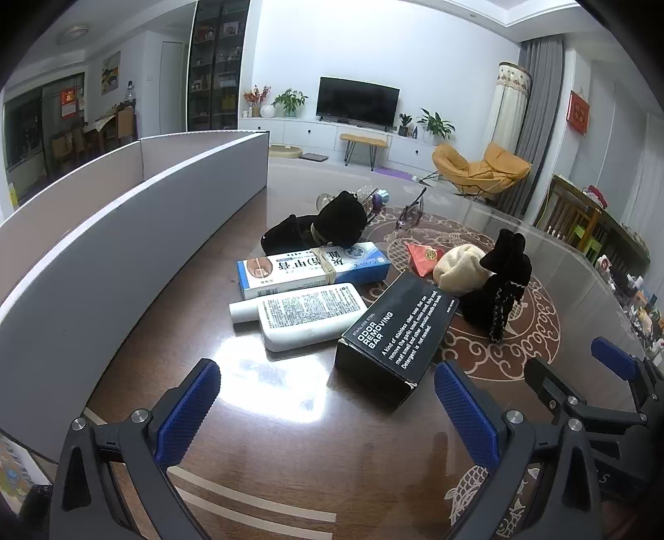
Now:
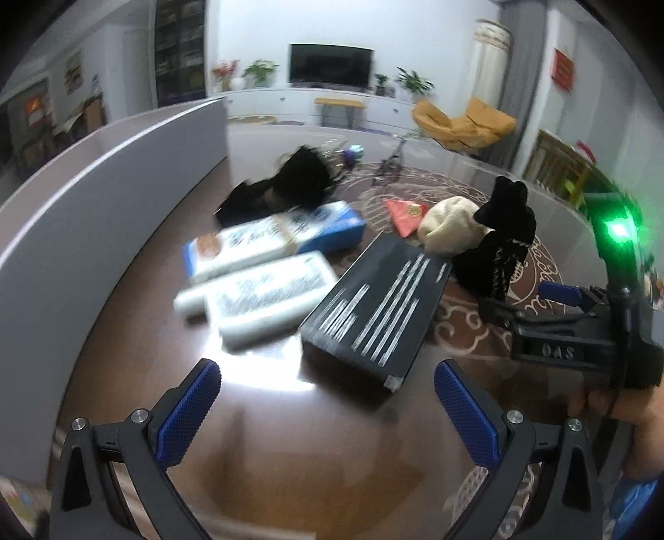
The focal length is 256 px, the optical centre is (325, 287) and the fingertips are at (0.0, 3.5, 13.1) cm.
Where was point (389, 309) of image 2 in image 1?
[408, 331]
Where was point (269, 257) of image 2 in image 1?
[311, 283]
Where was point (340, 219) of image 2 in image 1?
[370, 257]
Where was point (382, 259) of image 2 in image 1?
[403, 293]
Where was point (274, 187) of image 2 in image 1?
[314, 224]
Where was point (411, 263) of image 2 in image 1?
[426, 297]
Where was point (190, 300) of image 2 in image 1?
[242, 311]
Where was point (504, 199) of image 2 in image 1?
[506, 247]
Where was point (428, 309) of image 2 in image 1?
[438, 334]
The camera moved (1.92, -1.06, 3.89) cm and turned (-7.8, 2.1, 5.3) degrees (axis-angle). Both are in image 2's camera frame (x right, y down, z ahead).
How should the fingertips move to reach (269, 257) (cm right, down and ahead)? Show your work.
Match in image 1: (311, 283)
Lens distortion: small
Without the rotation = (311, 283) rotated by (7.8, -2.1, -5.3) degrees = (299, 250)
Parallax in x = 299 - 269 = 30 px
Pixels from centre = 299 - 325 = -26 px
Depth = (focal length · move right - pixels from centre · move ahead) / parallax = (256 · 1.92 - (-26) · 3.89) / 30 = (491.52 - (-101.14)) / 30 = 592.66 / 30 = 19.8 cm
Right of the camera = (x - centre x) · depth / focal length = (269 - 325) · 19.8 / 256 = -4.3 cm
Down from the camera = (y - centre y) · depth / focal length = (257 - 287) · 19.8 / 256 = -2.3 cm
From the fingertips = (right, down, depth) - fingertips = (-4.3, -2.3, 19.8) - (0.0, 3.5, 13.1) = (-4.3, -5.8, 6.7) cm
Between the fingers? no
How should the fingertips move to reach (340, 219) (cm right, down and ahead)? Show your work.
Match in image 1: (370, 257)
Lens distortion: small
Without the rotation = (370, 257) rotated by (7.8, -2.1, -5.3) degrees = (357, 217)
Parallax in x = 357 - 340 = 17 px
Pixels from centre = 357 - 325 = 32 px
Depth = (focal length · move right - pixels from centre · move ahead) / parallax = (256 · 1.92 - 32 · 3.89) / 17 = (491.52 - 124.48) / 17 = 367.04 / 17 = 21.6 cm
Right of the camera ≈ 1.3 cm
Down from the camera ≈ -5.9 cm
From the fingertips = (right, down, depth) - fingertips = (1.3, -5.9, 21.6) - (0.0, 3.5, 13.1) = (1.3, -9.4, 8.5) cm
Between the fingers? no
